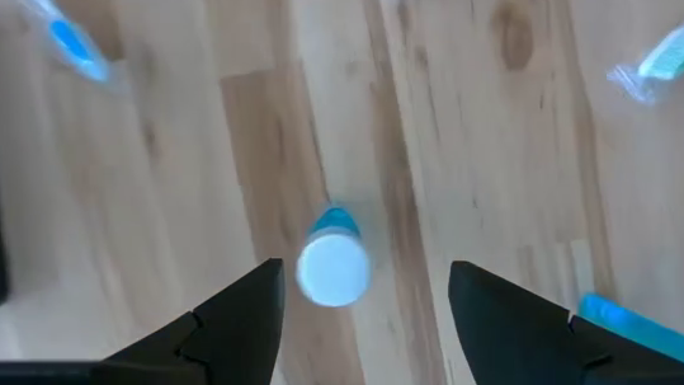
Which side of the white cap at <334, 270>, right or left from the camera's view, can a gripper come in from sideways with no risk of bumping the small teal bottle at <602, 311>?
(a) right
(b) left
b
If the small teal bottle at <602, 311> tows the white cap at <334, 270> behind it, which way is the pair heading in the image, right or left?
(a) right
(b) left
a
